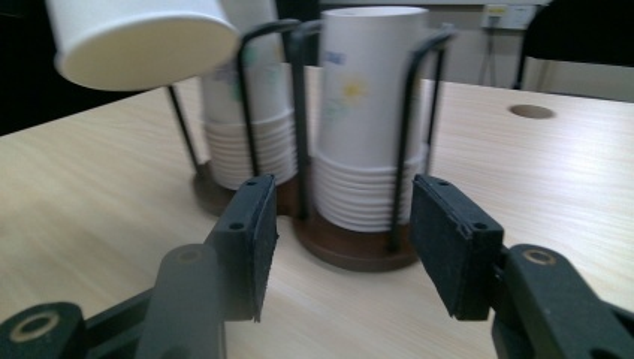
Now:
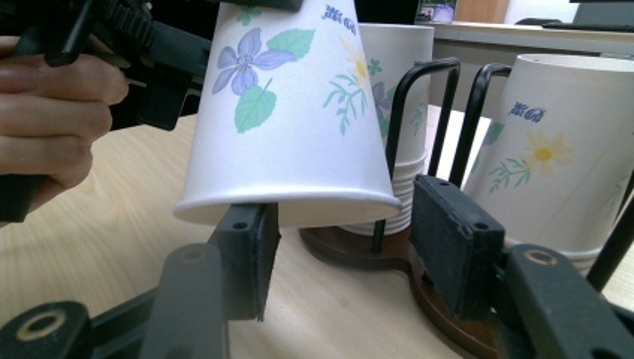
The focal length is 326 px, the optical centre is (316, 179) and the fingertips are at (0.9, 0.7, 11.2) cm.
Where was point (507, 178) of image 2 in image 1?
[333, 116]
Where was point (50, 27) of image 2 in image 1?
out of view
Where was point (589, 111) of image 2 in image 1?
[372, 50]
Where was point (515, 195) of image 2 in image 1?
[340, 128]
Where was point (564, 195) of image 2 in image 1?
[371, 121]
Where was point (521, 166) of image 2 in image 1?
[338, 104]
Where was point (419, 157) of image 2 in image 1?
[281, 113]
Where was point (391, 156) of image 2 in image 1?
[245, 114]
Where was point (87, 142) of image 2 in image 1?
out of view
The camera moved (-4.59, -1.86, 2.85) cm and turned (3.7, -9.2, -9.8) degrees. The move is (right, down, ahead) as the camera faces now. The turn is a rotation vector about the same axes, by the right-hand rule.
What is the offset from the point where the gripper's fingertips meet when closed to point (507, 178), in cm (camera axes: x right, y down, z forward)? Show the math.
In image 1: (333, 116)
Lens distortion: small
Corrected for the turn = (333, 116) rotated by (-3.7, 9.2, 9.8) degrees = (395, 145)
Parallax in x = 395 - 507 = -112 px
Pixels from centre = 395 - 316 = 79 px
Depth = (focal length * move right - pixels from centre * move ahead) / parallax = (326 * (-4.59) - 79 * 2.85) / (-112) = (-1496.34 - 225.15) / (-112) = -1721.49 / (-112) = 15.4 cm
Right of the camera = (x - centre x) * depth / focal length = (507 - 316) * 15.4 / 326 = 9.0 cm
Down from the camera = (y - centre y) * depth / focal length = (178 - 179) * 15.4 / 326 = 0.0 cm
From the fingertips = (right, down, depth) - fingertips = (9.0, 0.0, 15.4) - (0.9, 0.7, 11.2) = (8.1, -0.7, 4.2) cm
Would the fingertips close on that exact spot? no
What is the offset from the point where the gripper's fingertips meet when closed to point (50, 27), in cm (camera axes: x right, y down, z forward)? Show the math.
In image 1: out of view, so can't triangulate
Depth by eye: about 13.1 cm
Right of the camera = (x - centre x) * depth / focal length = (50 - 316) * 13.1 / 326 = -10.7 cm
Down from the camera = (y - centre y) * depth / focal length = (27 - 179) * 13.1 / 326 = -6.1 cm
From the fingertips = (right, down, depth) - fingertips = (-10.7, -6.1, 13.1) - (0.9, 0.7, 11.2) = (-11.6, -6.8, 1.9) cm
Would the fingertips close on that exact spot? no
